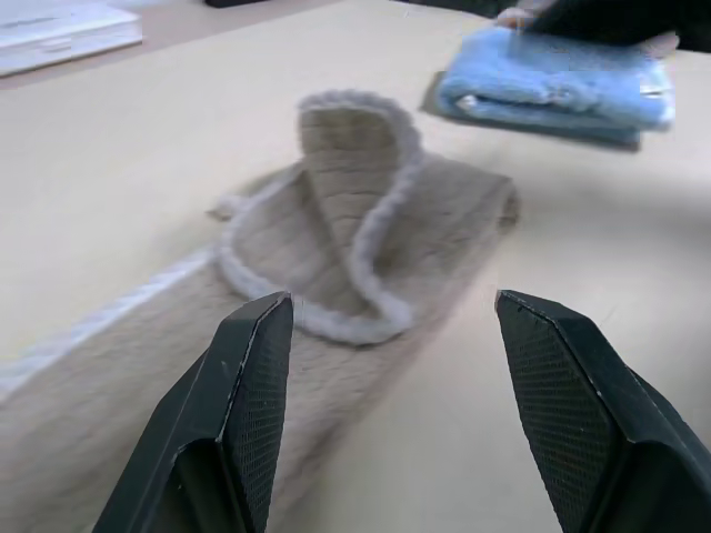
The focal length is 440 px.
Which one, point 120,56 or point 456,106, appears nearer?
point 456,106

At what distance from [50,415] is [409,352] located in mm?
124

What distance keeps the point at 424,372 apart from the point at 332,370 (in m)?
0.034

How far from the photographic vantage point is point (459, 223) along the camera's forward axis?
0.725 ft

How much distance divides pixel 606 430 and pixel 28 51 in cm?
52.5

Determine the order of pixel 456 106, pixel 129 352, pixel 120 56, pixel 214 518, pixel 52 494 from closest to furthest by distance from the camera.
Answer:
pixel 214 518
pixel 52 494
pixel 129 352
pixel 456 106
pixel 120 56

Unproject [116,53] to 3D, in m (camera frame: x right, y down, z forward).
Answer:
(-0.252, -0.226, 0.455)

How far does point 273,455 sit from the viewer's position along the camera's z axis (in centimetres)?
7.9

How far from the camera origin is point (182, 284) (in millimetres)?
188

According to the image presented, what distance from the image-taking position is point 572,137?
12.85 inches

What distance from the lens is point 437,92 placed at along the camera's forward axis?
0.343 m

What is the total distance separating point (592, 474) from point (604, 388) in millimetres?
13

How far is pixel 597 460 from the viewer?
0.206ft

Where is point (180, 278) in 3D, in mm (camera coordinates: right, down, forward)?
(-76, 4, 191)

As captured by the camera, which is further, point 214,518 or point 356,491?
point 356,491

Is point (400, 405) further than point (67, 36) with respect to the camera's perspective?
No

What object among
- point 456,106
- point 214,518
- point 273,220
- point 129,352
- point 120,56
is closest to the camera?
point 214,518

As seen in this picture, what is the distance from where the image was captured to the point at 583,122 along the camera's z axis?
1.040ft

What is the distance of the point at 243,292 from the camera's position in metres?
0.182

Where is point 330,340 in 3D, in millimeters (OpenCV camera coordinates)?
(-10, 28, 169)

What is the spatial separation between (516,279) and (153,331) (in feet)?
0.512

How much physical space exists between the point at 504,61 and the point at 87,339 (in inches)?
13.47

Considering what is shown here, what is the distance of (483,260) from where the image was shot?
209 mm
